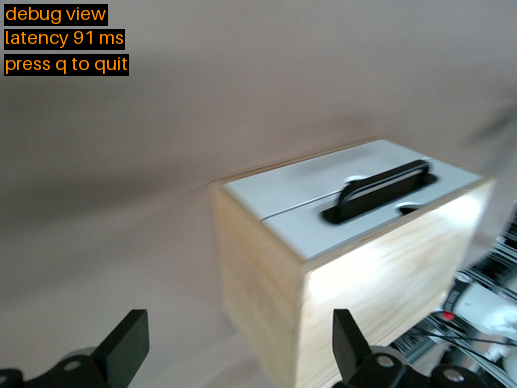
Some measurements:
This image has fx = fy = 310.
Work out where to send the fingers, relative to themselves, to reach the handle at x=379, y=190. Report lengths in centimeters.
right 15.0, up 5.2, forward 21.2
